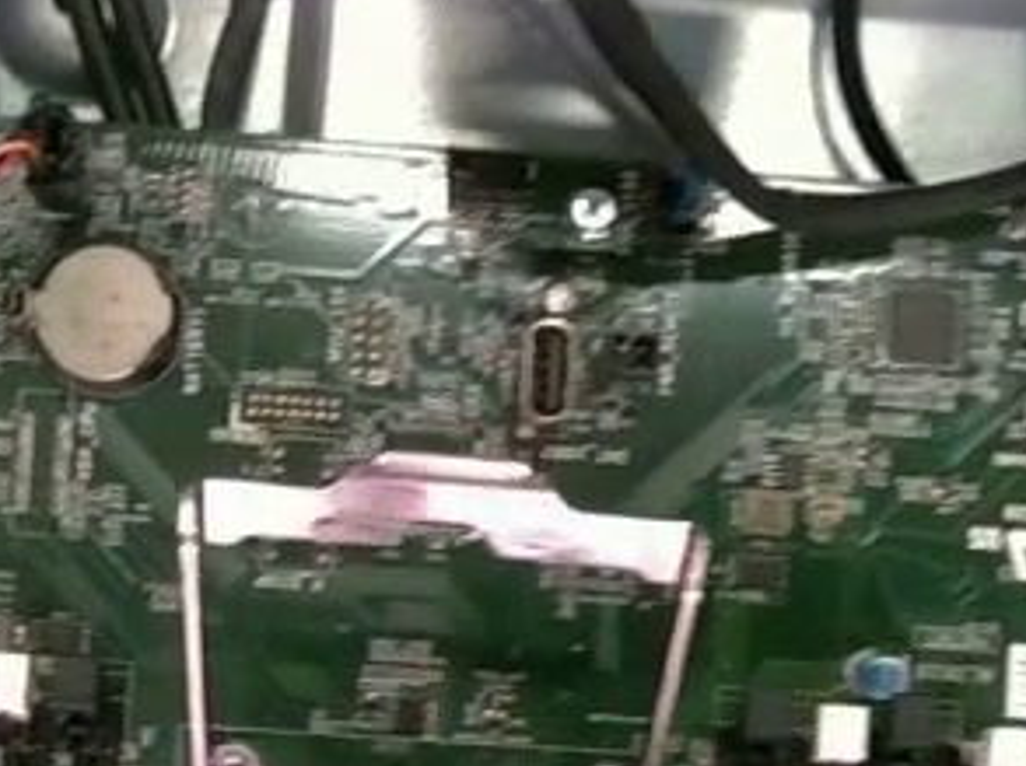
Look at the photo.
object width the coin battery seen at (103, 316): 2.2 cm
